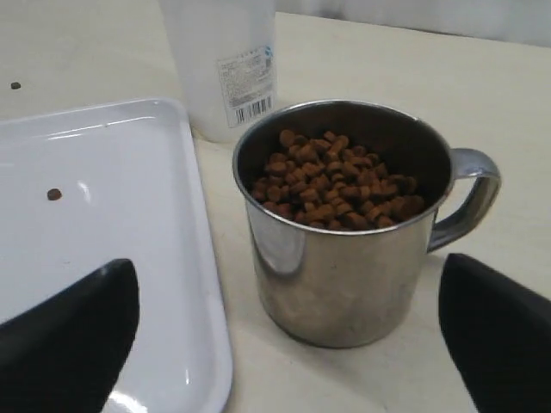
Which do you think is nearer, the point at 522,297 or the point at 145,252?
the point at 522,297

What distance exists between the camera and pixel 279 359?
0.18 metres

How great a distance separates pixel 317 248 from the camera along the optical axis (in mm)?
142

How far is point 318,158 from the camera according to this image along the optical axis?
186 mm

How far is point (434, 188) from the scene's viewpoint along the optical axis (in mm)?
168

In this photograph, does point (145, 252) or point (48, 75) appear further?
point (48, 75)

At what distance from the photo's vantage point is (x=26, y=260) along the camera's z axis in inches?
9.19

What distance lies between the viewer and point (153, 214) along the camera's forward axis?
256 mm

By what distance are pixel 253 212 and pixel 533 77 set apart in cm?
33.1

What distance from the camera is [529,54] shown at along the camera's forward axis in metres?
0.40

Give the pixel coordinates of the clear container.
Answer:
[222, 60]

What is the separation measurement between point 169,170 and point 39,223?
0.08m

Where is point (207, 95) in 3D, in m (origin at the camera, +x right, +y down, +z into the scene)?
(-0.046, -0.064, 0.288)

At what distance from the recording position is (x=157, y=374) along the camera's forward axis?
0.18 metres

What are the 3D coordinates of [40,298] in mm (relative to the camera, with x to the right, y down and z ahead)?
(-118, 55, 214)

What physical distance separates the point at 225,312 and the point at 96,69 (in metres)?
0.32

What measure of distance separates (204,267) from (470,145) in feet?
0.66

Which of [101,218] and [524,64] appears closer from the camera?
[101,218]
